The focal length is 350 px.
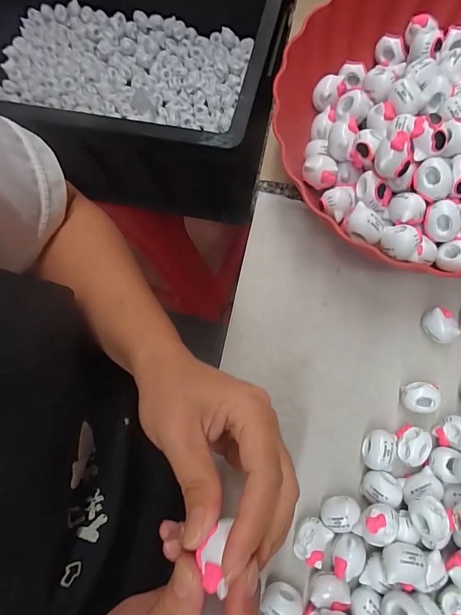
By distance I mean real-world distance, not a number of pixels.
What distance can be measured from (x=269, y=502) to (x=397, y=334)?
6.64 inches

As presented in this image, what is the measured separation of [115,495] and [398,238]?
0.878 ft

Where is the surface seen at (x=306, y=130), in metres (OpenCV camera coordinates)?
(0.068, -0.138, 0.304)

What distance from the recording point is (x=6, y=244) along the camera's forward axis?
24.7cm

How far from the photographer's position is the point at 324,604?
0.184m

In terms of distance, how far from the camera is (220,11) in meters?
0.655

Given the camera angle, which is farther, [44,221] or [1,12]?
[1,12]

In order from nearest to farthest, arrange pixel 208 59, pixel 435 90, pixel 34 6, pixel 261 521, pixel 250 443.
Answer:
1. pixel 261 521
2. pixel 250 443
3. pixel 435 90
4. pixel 208 59
5. pixel 34 6

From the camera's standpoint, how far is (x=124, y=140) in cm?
46.5

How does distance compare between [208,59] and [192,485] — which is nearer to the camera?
[192,485]

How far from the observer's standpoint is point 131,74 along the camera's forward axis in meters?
0.696

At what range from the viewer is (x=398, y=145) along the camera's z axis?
220 mm

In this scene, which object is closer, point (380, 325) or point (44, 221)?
point (380, 325)

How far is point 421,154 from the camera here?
230mm

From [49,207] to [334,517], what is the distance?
0.284 metres

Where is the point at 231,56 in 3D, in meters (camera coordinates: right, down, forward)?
(0.018, -0.402, 0.658)

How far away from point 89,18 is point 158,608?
0.869 metres

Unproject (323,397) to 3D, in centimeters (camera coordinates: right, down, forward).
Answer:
(7.1, 6.8, 24.2)

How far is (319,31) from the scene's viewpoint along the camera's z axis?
0.292 metres

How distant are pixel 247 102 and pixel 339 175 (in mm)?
218

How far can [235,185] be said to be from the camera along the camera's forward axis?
19.21 inches

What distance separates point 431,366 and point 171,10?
2.388 ft

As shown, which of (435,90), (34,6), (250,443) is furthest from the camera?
(34,6)
